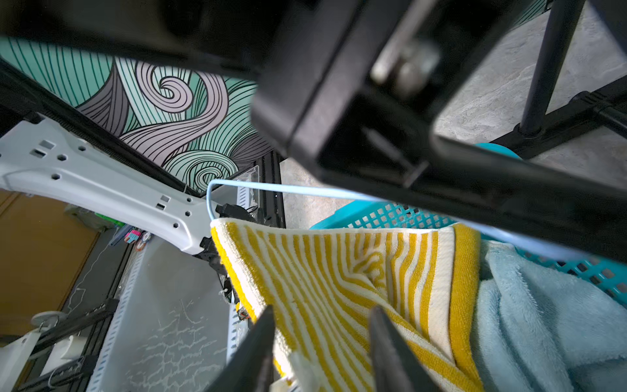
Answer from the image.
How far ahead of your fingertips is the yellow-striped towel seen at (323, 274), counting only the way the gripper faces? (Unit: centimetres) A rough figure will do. About 8 cm along the axis.
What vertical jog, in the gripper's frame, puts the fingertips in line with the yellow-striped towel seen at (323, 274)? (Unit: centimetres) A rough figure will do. Move the gripper 5 cm down.
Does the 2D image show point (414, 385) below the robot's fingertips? Yes.
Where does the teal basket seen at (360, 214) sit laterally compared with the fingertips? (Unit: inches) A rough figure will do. From here, 2 in to the right.
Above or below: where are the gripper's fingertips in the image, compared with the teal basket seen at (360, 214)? In the image, the gripper's fingertips are below the teal basket seen at (360, 214).
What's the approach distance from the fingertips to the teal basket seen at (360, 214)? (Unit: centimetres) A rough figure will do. 18 cm from the fingertips.
